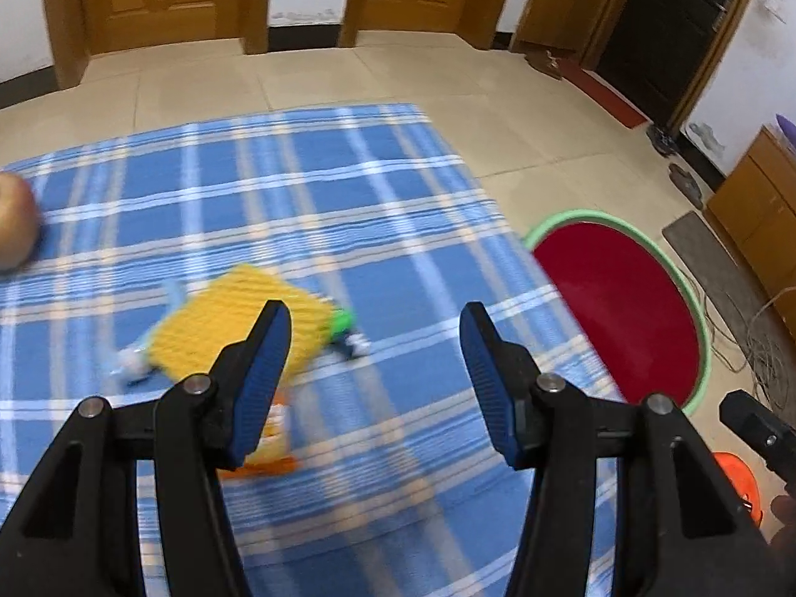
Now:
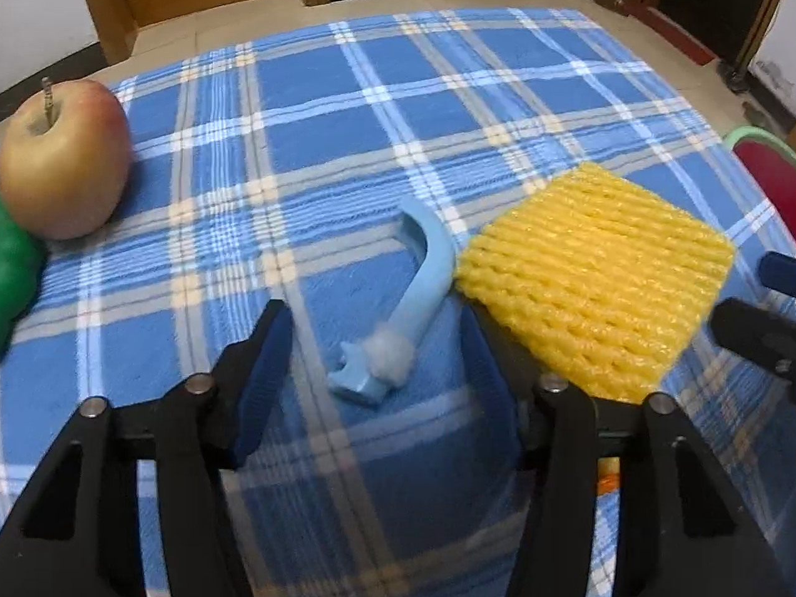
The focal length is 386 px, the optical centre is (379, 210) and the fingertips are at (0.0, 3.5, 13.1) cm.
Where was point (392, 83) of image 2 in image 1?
[204, 185]
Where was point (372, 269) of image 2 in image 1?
[149, 312]
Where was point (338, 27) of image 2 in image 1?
[189, 130]
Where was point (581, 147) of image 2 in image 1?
[326, 242]
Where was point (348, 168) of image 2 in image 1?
[155, 248]
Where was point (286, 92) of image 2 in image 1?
[137, 186]
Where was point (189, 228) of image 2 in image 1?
[66, 274]
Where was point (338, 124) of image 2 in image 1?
[158, 216]
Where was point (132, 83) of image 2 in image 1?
[50, 159]
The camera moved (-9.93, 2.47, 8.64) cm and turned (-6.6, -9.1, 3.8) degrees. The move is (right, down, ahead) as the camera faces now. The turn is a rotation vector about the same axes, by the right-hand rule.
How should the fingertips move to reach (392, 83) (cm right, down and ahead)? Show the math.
Match in image 1: (204, 185)
Lens distortion: too large to triangulate
Depth by eye ≈ 20.3 cm
Right of the camera ≈ 0.7 cm
Down from the camera ≈ -6.9 cm
Offset = (right, down, depth) − fingertips = (0.7, -6.9, 20.3) − (0.0, 3.5, 13.1) = (0.7, -10.4, 7.2) cm
Would the fingertips close on that exact spot? no
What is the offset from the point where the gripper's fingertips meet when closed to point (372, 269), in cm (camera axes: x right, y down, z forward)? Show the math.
Match in image 1: (149, 312)
Lens distortion: too large to triangulate
Depth by eye ≈ 13.6 cm
Right of the camera = (x − centre x) × depth / focal length = (372 − 379) × 13.6 / 386 = -0.2 cm
Down from the camera = (y − centre y) × depth / focal length = (269 − 210) × 13.6 / 386 = 2.1 cm
Offset = (right, down, depth) − fingertips = (-0.2, 2.1, 13.6) − (0.0, 3.5, 13.1) = (-0.2, -1.4, 0.5) cm
Would the fingertips close on that exact spot? maybe
